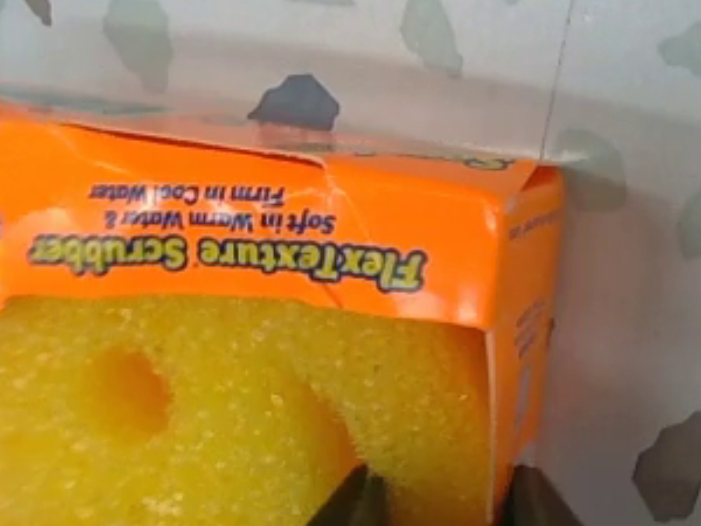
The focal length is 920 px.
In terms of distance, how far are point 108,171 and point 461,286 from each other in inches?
2.03

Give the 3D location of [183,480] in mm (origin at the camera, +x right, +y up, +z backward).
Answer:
(-26, -34, -142)

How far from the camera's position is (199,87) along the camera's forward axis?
186mm

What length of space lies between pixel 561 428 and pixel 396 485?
0.139 ft

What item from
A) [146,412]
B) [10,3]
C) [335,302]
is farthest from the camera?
[10,3]

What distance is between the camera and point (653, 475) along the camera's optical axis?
150 millimetres

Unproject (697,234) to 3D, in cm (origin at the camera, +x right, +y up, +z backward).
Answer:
(5.5, 0.5, -14.2)

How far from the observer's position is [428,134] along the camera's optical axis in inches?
6.44

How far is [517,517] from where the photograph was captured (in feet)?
0.394

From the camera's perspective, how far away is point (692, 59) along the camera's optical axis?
0.140 meters

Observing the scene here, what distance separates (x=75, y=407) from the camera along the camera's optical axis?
0.146 meters

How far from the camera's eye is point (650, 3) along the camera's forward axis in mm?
142

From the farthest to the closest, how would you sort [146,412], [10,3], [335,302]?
[10,3] → [146,412] → [335,302]

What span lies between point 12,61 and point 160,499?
110mm

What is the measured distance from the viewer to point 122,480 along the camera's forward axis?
145 millimetres

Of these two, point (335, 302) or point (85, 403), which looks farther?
point (85, 403)

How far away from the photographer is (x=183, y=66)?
18.7 centimetres

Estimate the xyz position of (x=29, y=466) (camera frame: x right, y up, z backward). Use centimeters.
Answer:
(-5.1, -3.3, -14.9)

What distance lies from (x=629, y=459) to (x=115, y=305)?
0.087 metres

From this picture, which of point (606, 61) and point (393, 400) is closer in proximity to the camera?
point (393, 400)

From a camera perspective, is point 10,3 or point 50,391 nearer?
point 50,391

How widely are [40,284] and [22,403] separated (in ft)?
0.072

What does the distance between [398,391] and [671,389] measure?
0.051 m
